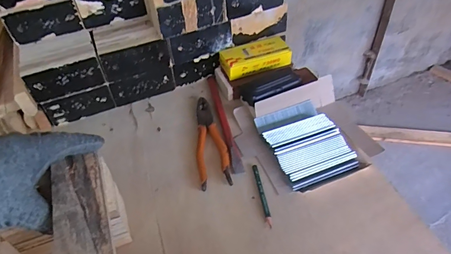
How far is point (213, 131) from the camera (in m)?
0.56
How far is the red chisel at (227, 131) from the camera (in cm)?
60.0
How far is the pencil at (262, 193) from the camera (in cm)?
49.5
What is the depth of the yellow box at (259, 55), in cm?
65.0
